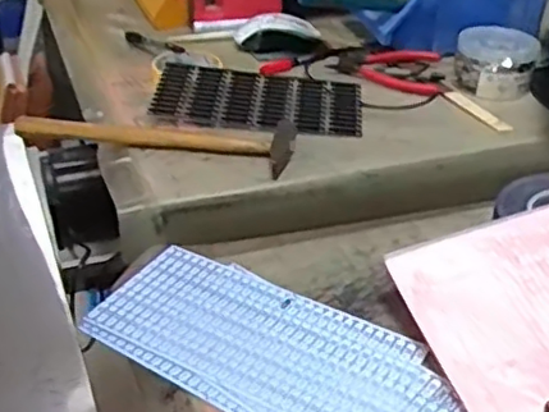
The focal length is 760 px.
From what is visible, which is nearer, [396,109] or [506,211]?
[506,211]

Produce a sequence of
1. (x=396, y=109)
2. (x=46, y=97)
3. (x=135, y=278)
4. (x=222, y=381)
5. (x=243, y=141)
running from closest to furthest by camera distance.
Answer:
(x=222, y=381) < (x=135, y=278) < (x=243, y=141) < (x=396, y=109) < (x=46, y=97)

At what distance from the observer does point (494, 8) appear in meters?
1.027

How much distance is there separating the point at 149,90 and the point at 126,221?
23.8 centimetres

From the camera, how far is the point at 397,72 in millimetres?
998

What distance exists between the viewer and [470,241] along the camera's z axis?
60.4 cm

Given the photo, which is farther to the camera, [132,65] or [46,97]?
[46,97]

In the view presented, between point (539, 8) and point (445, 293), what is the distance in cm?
63.5

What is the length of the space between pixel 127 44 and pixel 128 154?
1.119ft

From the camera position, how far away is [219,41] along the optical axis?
106.9 cm

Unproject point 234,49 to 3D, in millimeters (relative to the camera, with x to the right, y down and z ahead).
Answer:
(-57, -224, 1083)

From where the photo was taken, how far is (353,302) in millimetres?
614

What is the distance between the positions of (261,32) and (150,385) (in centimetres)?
61.9

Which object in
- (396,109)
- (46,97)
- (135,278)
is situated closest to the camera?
(135,278)

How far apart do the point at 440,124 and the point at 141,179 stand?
13.76 inches

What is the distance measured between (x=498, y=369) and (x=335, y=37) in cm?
71.9

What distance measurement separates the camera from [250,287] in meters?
0.622

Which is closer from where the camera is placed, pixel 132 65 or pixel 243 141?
pixel 243 141

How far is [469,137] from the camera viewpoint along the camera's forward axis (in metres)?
0.859

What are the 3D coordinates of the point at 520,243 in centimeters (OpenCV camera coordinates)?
(19.3, 3.0, 60.0)

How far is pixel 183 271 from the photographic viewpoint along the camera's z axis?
0.628 meters

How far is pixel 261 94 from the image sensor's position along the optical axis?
918 millimetres

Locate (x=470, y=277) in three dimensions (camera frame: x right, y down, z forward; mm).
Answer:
(149, 54, 582)
